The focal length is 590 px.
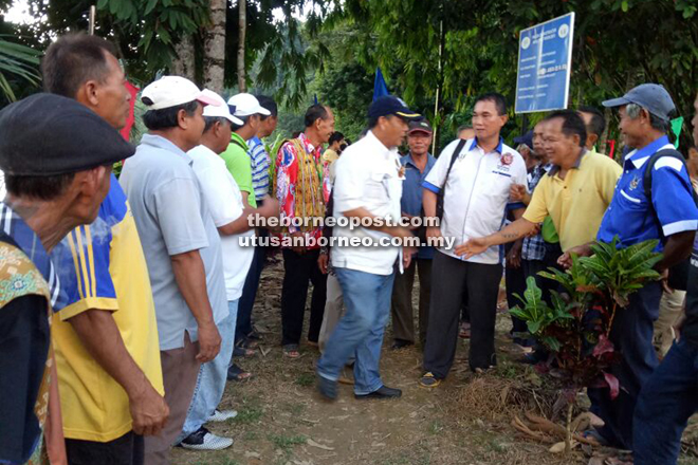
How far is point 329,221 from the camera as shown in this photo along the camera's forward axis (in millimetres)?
4312

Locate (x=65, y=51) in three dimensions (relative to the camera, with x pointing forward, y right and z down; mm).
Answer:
(2025, -982, -627)

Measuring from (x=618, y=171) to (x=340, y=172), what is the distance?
6.09ft

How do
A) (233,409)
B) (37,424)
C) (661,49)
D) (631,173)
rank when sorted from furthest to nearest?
(661,49) > (233,409) > (631,173) > (37,424)

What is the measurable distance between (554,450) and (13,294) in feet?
10.7

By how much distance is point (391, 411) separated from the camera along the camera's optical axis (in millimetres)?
4180

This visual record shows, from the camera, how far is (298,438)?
12.3 ft

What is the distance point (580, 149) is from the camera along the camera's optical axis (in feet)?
13.3

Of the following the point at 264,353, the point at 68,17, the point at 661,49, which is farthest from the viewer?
the point at 661,49

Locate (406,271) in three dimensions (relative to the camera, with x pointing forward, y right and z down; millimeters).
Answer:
(5473, 538, 361)

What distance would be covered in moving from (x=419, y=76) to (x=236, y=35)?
5464 millimetres

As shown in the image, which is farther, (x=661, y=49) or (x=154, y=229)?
(x=661, y=49)

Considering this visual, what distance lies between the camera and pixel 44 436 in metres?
1.51

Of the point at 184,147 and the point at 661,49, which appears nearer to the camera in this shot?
the point at 184,147

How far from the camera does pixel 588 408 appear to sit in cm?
412

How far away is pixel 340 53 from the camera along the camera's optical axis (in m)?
19.4

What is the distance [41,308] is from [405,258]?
3369 mm

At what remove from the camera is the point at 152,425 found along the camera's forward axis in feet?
6.06

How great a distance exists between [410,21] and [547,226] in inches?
267

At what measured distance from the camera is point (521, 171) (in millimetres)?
4434

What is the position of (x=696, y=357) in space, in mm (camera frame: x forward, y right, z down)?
(2557, 1516, 547)

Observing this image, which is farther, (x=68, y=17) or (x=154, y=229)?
(x=68, y=17)

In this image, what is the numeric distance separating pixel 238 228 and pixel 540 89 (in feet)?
11.4
